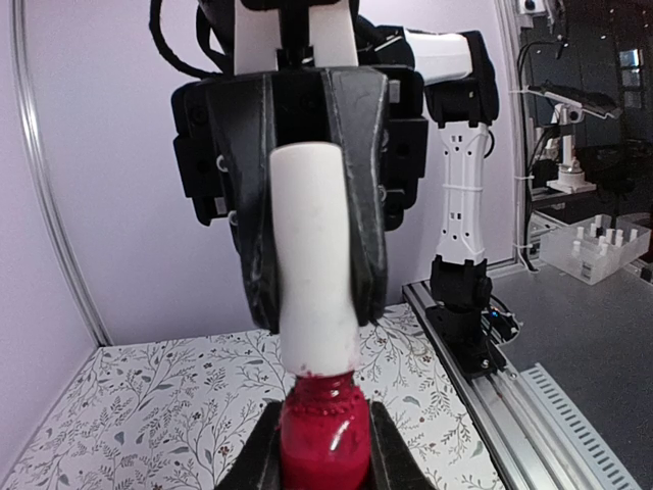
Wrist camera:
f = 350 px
1. Out of the spot at pixel 609,392 and the small red polish bottle at 323,444, which one is the farther away? Tell me briefly.
It's the spot at pixel 609,392.
2. Estimate depth: the spot at pixel 256,390. Use centimeters. Tell me briefly.
Roughly 50.1 cm.
3. How much farther than the spot at pixel 486,281 is the spot at pixel 64,81 from the camera? Use centimeters. Tell me briefly.
It's 9.5 cm farther away.
4. I need the actual distance from the small red polish bottle at 323,444 to the spot at pixel 256,390, not the on-screen one. Use centimeters. Tell me briefly.
About 49.1 cm.
5. Can you estimate how far the spot at pixel 346,336 is from the spot at pixel 184,143? Use centimeters. Tell me briefly.
Best guess: 10.2 cm.
6. From the camera's point of view, which is nearer: the spot at pixel 184,143 or the spot at pixel 602,377? Tell me briefly.
The spot at pixel 184,143, I think.
7. At what distance from the camera does the spot at pixel 346,336 appear? Use centimeters. Tell me briefly.
It's about 6.5 cm away.
8. how far is it the spot at pixel 602,377 to the spot at pixel 486,281
Use centimeters. Tell me briefly.
My estimate is 23.5 cm.
